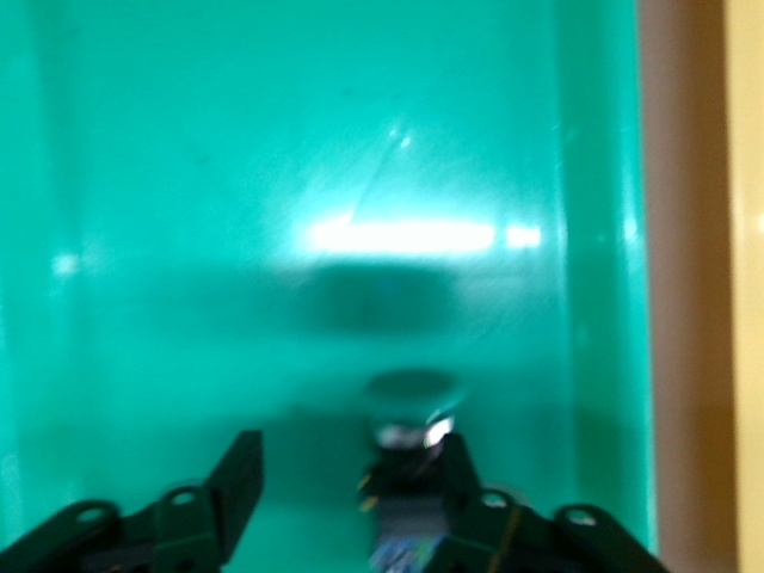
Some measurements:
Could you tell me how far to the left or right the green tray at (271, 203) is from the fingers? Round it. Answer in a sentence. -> The left/right displacement of the green tray at (271, 203) relative to the tool tip is 0.04 m to the left.
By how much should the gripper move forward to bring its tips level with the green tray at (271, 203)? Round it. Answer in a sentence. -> The forward distance from the fingertips along the gripper's pointing direction to the green tray at (271, 203) is 0.04 m.
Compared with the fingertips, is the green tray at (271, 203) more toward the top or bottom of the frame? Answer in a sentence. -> The green tray at (271, 203) is closer to the top edge than the fingertips.
